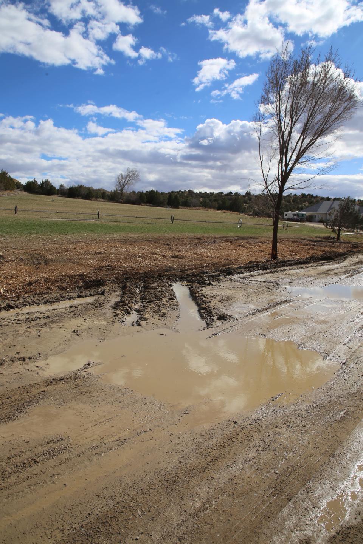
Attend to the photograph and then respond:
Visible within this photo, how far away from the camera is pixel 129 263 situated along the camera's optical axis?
41.1 feet

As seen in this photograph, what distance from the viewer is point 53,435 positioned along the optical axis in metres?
3.17

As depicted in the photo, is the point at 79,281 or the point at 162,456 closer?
the point at 162,456

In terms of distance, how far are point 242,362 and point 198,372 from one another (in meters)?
0.74

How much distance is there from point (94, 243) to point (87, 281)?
8.26 metres

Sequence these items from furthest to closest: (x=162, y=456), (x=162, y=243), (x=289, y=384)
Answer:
(x=162, y=243), (x=289, y=384), (x=162, y=456)

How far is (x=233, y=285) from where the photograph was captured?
32.2 feet

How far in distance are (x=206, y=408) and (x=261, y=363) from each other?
1.50 metres

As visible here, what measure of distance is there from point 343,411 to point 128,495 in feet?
7.99

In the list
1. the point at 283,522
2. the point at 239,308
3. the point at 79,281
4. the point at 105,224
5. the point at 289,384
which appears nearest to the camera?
the point at 283,522

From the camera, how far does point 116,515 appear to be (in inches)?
92.6

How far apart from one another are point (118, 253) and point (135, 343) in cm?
948

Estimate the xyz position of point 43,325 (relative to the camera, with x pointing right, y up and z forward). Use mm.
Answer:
(-2381, -922, 5930)

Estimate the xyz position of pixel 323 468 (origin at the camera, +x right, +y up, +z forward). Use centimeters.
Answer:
(119, -164, 287)

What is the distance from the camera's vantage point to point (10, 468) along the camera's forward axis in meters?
2.74

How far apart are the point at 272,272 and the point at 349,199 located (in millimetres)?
19419

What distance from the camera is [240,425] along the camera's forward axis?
342 cm

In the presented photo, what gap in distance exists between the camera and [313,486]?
8.77ft

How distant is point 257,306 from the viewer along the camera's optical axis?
7715mm

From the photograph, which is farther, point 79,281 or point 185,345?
point 79,281

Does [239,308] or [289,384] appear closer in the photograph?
[289,384]

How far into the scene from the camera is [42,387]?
397 centimetres

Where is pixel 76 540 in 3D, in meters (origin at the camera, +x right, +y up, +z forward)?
(-0.66, -1.69, 2.17)
